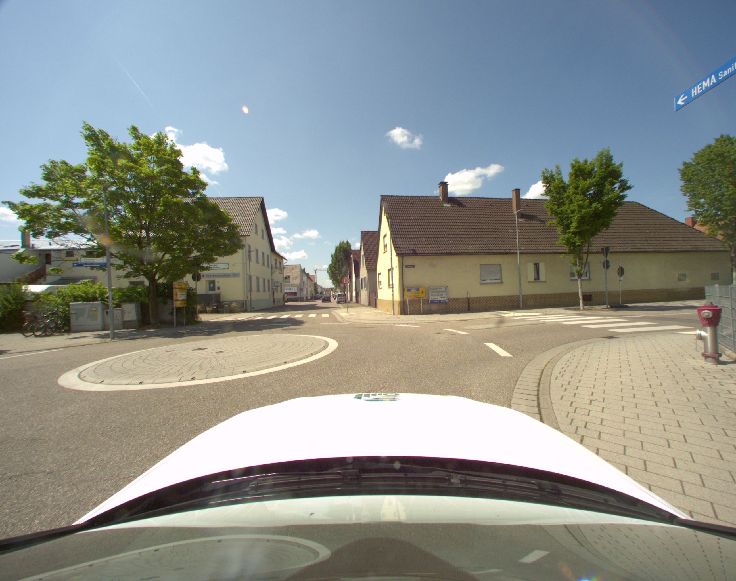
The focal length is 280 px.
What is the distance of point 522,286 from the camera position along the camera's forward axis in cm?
1896

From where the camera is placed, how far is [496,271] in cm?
1875

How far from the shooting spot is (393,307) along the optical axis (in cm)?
1767

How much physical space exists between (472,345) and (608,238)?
21.2 meters

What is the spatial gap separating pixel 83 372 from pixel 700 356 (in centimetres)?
1181

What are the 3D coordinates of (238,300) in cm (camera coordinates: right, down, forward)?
(-1382, 112, 2820)

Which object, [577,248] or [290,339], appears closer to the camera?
[290,339]

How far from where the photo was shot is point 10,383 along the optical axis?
5243 millimetres

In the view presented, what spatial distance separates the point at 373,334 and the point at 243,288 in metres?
23.1

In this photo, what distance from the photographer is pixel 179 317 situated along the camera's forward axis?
16423 mm

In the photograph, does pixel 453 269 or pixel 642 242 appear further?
pixel 642 242

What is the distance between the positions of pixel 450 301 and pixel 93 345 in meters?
17.3

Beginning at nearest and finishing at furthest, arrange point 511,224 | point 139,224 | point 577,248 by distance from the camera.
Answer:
point 139,224, point 577,248, point 511,224

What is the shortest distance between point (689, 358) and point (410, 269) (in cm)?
1321

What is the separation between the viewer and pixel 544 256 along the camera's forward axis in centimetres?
1926

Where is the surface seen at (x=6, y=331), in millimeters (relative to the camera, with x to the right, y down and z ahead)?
(-19410, 2209, 14566)

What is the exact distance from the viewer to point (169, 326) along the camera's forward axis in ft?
50.4

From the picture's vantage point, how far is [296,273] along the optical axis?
227 feet

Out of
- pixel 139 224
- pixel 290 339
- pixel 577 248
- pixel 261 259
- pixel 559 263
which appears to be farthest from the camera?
pixel 261 259

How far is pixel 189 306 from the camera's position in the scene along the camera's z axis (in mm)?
16634

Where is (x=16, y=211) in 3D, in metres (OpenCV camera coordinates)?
(-16.52, -3.54, 12.75)

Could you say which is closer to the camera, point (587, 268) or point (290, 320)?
point (290, 320)

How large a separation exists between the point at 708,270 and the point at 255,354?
33075 mm
